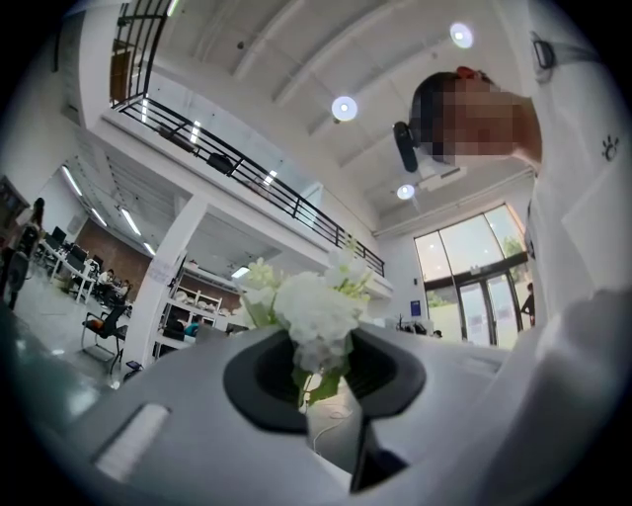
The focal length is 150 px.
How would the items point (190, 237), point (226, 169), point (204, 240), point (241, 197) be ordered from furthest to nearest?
point (204, 240), point (226, 169), point (241, 197), point (190, 237)

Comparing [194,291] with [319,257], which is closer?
[319,257]

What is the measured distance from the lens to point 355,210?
4.973m

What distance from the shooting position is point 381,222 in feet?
19.474

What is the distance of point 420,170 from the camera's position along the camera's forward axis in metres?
3.634

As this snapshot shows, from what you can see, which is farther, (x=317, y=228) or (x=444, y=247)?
(x=444, y=247)

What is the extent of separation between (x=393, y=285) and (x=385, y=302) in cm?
65.5

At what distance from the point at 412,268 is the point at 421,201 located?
98.98 inches

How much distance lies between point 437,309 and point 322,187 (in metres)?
4.976

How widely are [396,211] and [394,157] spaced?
7.586 feet

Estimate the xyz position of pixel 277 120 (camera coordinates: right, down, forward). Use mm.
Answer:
(-1134, -3652, 3405)

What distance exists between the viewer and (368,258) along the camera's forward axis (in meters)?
4.630

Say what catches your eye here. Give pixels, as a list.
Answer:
- blooms [313, 304]
- green stem [329, 384]

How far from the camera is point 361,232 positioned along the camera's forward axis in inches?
198.54

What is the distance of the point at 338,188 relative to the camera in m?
4.608

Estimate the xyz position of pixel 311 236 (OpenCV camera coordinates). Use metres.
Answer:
(-0.112, -0.204, 2.660)

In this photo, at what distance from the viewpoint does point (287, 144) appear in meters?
3.564

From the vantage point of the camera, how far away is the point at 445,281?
3614mm
